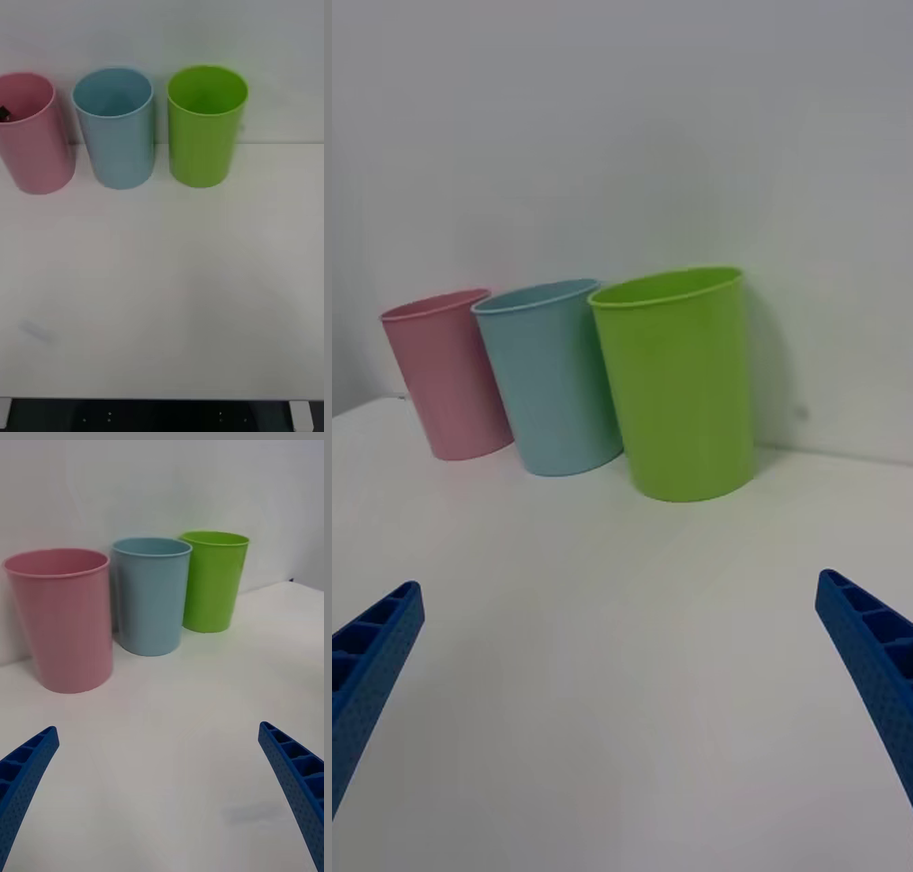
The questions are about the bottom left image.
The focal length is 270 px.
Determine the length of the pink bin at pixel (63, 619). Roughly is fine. I'd guess 27 cm.
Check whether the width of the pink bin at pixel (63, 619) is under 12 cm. no
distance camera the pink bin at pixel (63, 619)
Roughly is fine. 41 cm or so.
